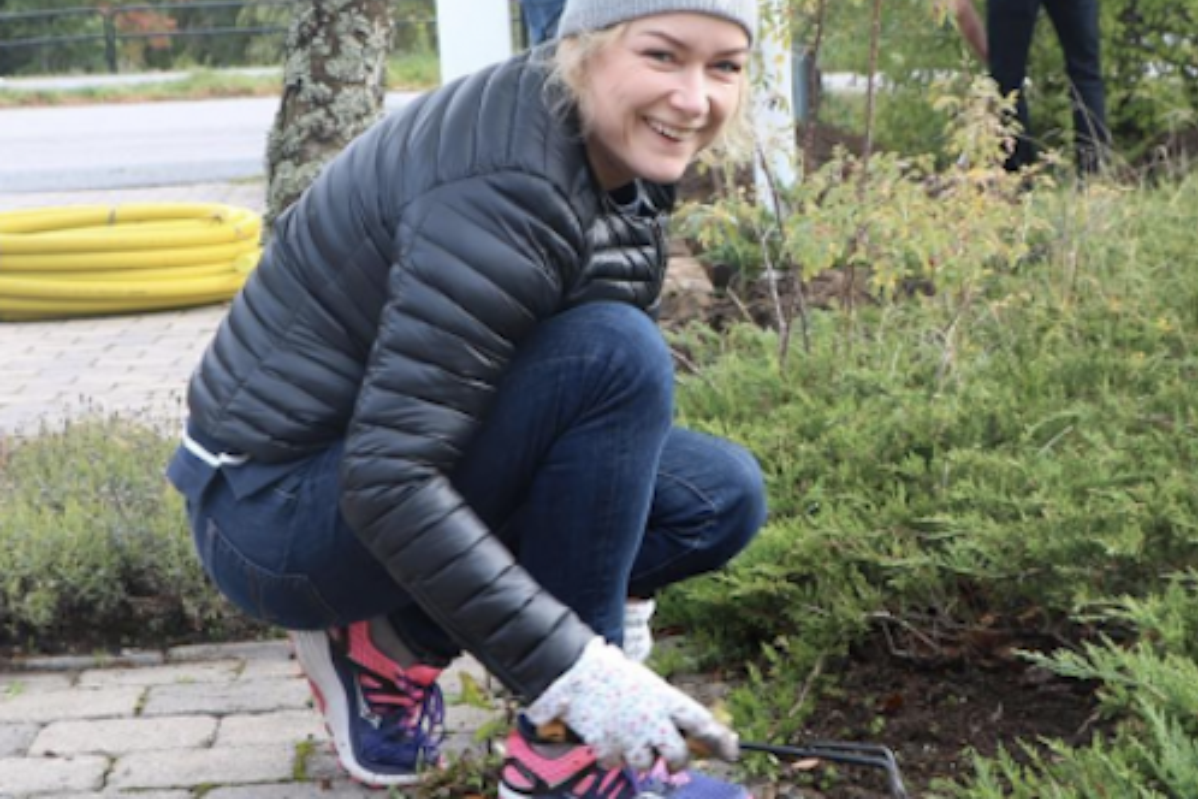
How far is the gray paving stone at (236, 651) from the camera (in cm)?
346.5
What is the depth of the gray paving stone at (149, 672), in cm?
338.1
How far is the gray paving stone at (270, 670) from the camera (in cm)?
338.3
